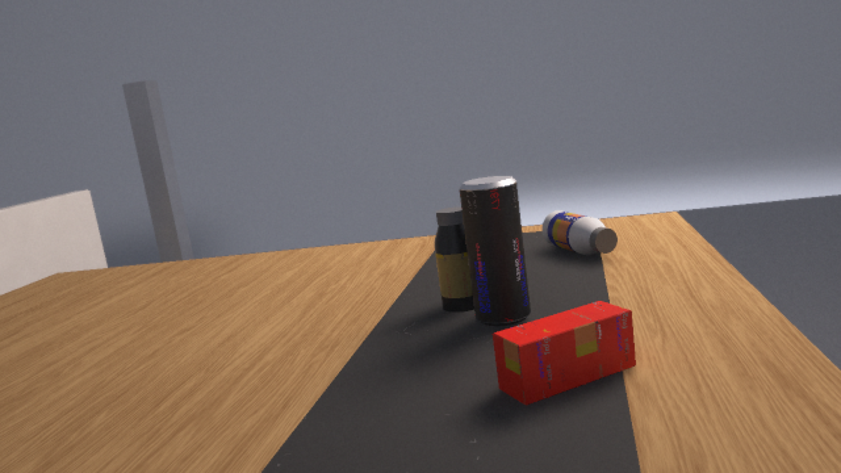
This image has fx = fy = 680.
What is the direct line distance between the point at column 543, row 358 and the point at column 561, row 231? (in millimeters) 402
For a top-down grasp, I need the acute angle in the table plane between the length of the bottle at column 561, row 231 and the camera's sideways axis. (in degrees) 71
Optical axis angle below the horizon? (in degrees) 11
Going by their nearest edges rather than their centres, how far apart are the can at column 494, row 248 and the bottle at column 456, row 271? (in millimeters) 18
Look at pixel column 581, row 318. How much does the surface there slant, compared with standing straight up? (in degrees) 89
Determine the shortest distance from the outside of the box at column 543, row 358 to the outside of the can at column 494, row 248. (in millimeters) 107
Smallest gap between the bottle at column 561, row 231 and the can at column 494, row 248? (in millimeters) 173
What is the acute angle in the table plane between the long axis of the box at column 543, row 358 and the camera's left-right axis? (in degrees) 25
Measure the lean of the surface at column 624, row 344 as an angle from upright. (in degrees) 0
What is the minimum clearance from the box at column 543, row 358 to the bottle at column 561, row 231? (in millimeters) 275
